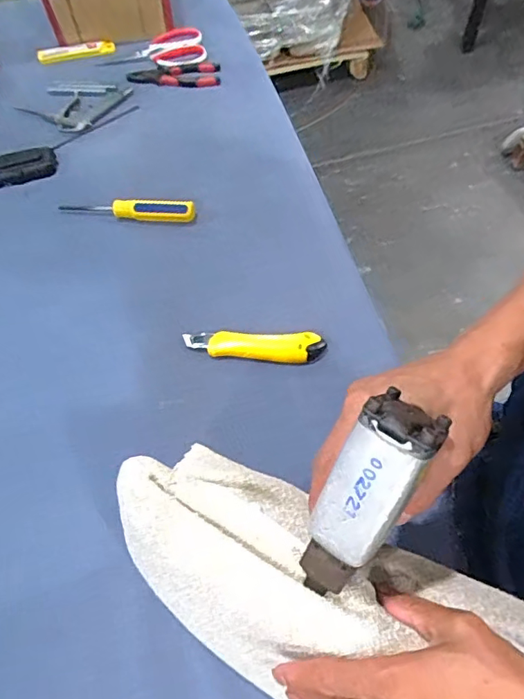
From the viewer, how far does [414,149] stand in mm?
1886

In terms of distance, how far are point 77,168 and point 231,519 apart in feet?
2.161

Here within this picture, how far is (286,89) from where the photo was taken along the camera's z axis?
1.928m

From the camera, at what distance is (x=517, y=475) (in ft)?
1.192

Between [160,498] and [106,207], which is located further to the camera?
[106,207]

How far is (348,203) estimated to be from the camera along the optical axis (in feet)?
5.742

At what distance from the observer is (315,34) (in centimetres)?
180.6

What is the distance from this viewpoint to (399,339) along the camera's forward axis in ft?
4.806

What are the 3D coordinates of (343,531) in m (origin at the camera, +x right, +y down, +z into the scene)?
(0.045, 0.099, 0.282)

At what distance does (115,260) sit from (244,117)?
35.8 cm

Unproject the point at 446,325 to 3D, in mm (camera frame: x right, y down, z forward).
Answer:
(524, -68, 1483)

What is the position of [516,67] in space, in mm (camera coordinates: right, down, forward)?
(993, -1098, 2067)

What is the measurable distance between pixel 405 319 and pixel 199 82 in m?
0.871

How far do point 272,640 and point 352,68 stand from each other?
2089mm

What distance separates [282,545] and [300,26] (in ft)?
6.290

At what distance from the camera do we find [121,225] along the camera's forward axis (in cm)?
73.4

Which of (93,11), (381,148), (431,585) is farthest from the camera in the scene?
(381,148)

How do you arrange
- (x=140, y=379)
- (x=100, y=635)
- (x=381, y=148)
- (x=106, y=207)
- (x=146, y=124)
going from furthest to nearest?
1. (x=381, y=148)
2. (x=146, y=124)
3. (x=106, y=207)
4. (x=140, y=379)
5. (x=100, y=635)

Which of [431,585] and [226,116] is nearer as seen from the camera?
[431,585]

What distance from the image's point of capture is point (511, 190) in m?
1.636

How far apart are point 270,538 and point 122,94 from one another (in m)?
0.808

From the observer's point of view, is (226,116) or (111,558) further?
(226,116)

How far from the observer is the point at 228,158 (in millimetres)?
821
